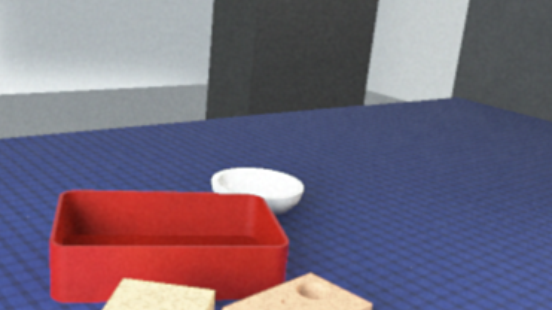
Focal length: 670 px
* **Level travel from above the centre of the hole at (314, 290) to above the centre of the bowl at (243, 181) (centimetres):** 22.1 cm
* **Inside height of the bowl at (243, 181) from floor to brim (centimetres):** 2.7 cm
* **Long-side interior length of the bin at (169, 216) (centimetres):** 15.3 cm
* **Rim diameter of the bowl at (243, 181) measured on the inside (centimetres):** 7.3 cm
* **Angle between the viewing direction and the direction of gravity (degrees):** 74 deg
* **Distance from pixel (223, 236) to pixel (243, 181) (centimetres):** 9.9 cm
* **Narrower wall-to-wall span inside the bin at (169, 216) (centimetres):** 10.1 cm
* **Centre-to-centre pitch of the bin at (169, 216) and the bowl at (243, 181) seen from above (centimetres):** 13.9 cm
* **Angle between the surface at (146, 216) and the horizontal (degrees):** 90 deg
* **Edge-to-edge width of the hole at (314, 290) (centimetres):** 2.1 cm
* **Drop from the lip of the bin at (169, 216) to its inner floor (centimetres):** 3.6 cm
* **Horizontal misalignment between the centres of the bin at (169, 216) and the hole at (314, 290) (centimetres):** 13.6 cm
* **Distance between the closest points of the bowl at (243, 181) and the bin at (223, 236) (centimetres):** 1.7 cm
